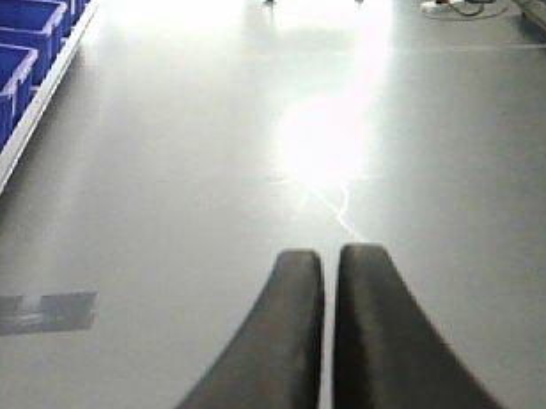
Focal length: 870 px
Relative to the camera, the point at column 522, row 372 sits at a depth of 1.60 meters.
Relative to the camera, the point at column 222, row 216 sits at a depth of 2.18 meters.
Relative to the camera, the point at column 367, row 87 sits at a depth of 2.96 meters.
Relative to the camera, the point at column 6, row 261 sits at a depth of 2.04 meters.
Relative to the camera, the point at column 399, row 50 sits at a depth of 3.32 meters.
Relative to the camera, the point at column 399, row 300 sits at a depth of 0.10 meters.
